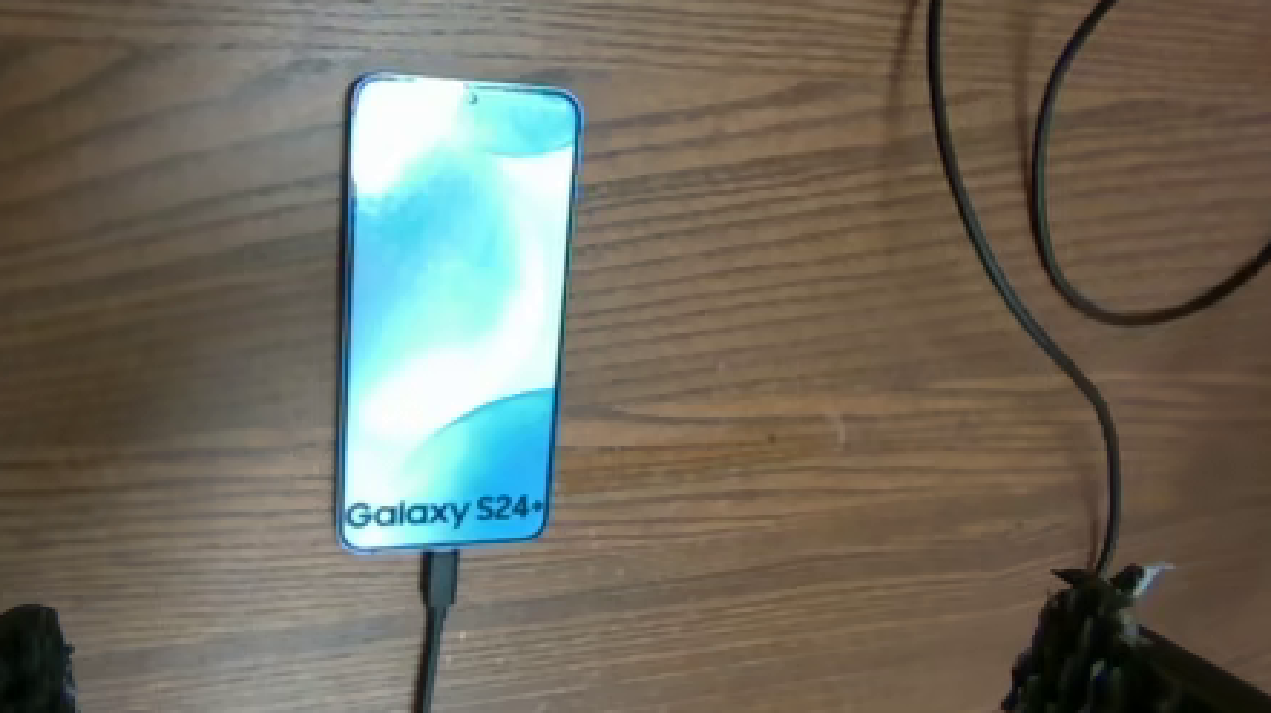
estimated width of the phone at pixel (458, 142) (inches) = 2.9
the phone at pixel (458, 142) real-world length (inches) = 6.2
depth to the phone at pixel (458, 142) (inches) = 11.7
